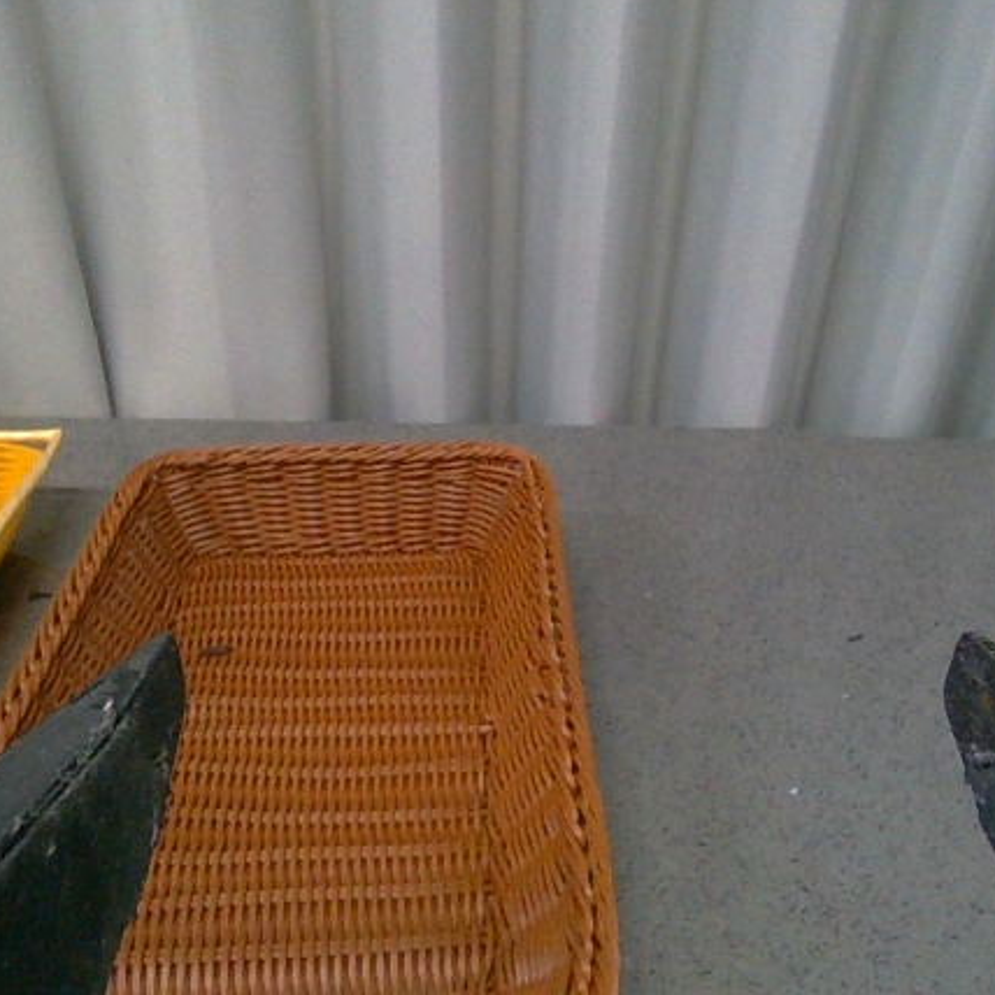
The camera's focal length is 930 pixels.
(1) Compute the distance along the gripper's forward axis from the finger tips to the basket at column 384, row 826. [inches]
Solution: 7.1in.
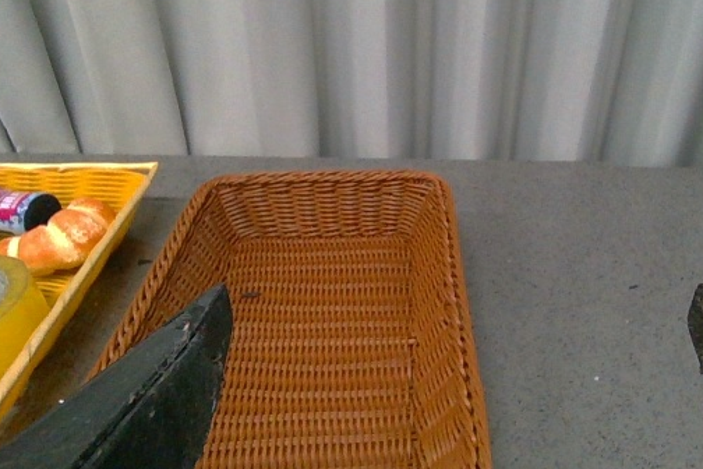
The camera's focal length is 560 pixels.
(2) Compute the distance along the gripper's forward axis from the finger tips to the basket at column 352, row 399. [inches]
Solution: 7.1in.
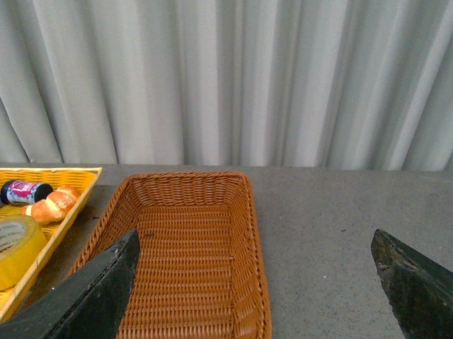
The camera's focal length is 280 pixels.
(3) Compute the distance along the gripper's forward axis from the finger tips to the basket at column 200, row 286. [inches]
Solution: 7.2in.
